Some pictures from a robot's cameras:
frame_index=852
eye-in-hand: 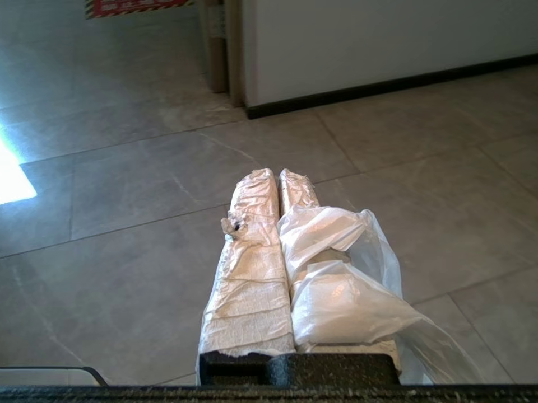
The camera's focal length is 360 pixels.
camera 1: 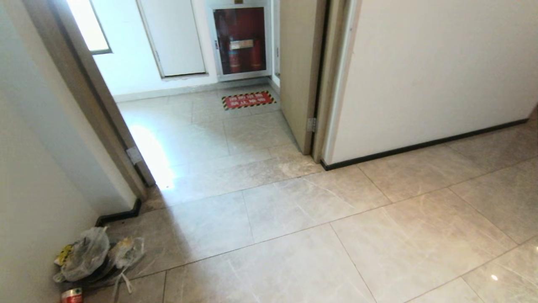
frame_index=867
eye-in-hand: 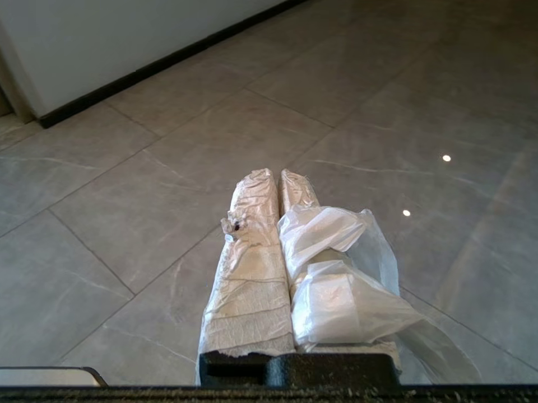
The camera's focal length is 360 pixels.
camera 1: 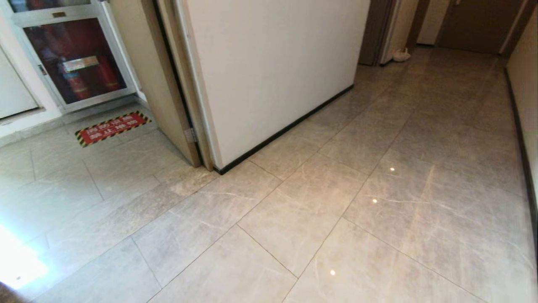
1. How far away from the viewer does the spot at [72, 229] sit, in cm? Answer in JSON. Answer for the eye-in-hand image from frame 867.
{"result_cm": 93.1}
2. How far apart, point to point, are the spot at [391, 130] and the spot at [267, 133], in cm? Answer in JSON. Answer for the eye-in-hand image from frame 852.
{"result_cm": 41.6}
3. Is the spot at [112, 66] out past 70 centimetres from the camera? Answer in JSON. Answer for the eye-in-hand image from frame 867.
{"result": true}
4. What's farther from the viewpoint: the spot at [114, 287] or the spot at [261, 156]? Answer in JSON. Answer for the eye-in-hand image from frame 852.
{"result": "spot at [261, 156]"}
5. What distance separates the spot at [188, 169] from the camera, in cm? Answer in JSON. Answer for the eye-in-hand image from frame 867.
{"result_cm": 110.1}
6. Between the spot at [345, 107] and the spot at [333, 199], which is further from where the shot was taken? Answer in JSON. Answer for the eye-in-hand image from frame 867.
{"result": "spot at [345, 107]"}
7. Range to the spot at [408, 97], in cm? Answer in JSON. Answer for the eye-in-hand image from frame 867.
{"result_cm": 140.6}
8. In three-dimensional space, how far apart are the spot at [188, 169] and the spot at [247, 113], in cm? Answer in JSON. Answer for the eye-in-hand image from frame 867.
{"result_cm": 34.3}
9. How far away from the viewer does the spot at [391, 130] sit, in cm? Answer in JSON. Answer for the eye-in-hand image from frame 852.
{"result_cm": 124.5}
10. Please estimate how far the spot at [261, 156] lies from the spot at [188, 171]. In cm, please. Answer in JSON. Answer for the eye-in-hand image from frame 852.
{"result_cm": 23.4}
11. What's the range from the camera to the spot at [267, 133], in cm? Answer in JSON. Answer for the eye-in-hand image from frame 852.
{"result_cm": 122.6}
